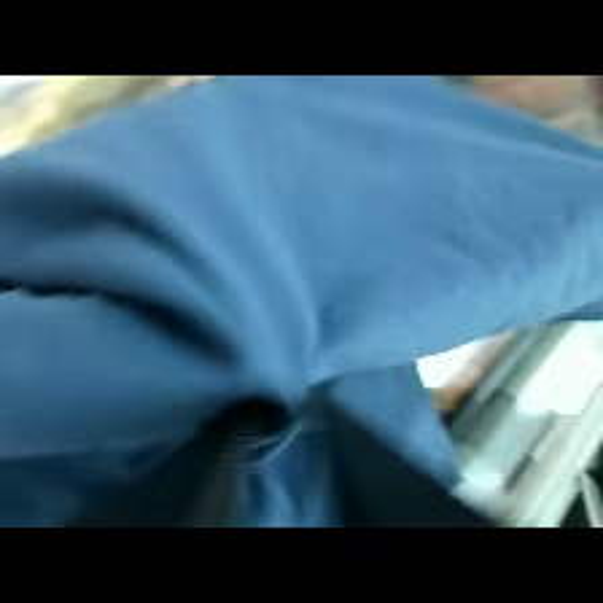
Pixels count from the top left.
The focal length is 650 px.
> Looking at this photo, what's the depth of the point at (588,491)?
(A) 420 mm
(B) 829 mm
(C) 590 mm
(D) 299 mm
C
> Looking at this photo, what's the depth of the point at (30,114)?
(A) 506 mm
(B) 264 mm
B
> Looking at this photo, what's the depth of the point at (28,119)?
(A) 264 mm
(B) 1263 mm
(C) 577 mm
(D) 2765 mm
A
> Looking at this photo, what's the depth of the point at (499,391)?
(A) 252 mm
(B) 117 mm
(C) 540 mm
C
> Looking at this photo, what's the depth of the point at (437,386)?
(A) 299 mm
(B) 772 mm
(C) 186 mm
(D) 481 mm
D
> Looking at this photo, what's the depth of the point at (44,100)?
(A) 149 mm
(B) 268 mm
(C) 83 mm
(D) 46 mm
B
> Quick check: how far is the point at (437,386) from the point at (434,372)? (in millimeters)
12 mm
